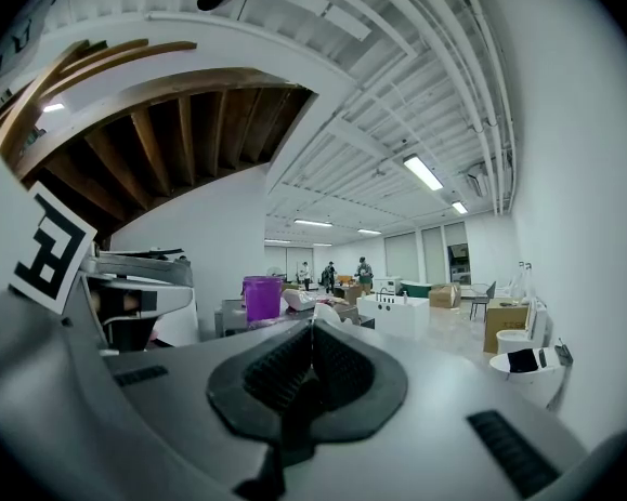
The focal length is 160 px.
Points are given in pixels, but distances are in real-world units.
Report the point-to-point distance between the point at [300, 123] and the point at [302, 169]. roughly 1.14 m
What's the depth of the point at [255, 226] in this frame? roughly 2.01 m
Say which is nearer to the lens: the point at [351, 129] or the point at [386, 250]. the point at [351, 129]
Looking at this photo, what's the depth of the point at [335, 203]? roughly 3.61 m
